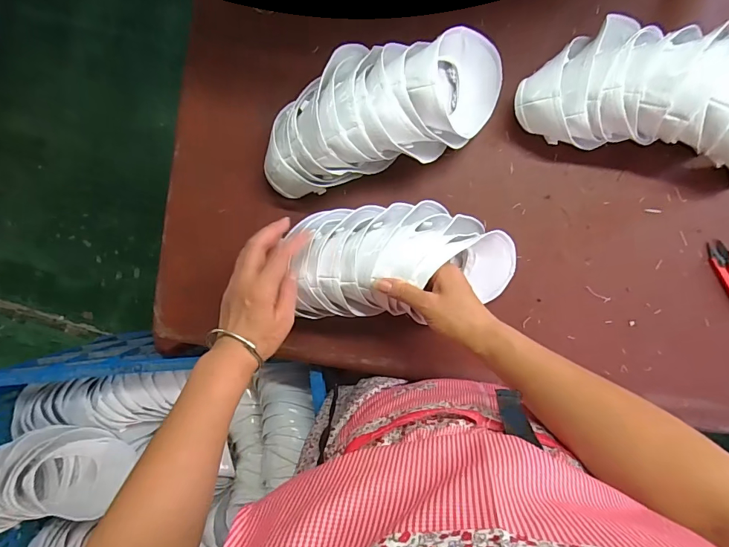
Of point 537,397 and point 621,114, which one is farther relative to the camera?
point 621,114

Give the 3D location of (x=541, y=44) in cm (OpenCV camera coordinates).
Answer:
(24.3, -31.5, 57.2)

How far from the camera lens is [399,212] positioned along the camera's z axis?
19.66 inches

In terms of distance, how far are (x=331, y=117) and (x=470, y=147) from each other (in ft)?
0.668

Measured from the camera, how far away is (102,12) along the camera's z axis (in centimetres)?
130.9

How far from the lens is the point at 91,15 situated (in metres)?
1.302

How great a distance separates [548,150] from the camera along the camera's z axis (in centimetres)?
56.3

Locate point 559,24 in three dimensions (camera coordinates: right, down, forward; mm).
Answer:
(261, -334, 558)

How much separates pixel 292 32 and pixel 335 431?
53.0 cm

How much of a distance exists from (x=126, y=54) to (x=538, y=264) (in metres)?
1.427

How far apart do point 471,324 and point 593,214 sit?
0.283m

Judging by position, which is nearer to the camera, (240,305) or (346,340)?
(240,305)

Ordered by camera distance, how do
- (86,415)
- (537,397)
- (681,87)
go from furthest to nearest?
(86,415), (681,87), (537,397)

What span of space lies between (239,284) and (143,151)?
1.176 meters

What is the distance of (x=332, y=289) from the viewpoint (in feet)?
1.621

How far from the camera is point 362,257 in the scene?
1.568ft

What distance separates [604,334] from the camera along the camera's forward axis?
573 millimetres

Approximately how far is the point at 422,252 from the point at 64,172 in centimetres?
136.3

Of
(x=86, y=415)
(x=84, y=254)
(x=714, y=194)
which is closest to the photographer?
(x=714, y=194)

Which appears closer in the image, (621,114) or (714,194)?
(621,114)

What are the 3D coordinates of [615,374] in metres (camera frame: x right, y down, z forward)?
(0.347, 0.140, 0.575)

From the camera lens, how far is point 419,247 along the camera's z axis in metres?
0.470

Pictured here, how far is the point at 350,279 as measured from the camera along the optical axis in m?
0.484
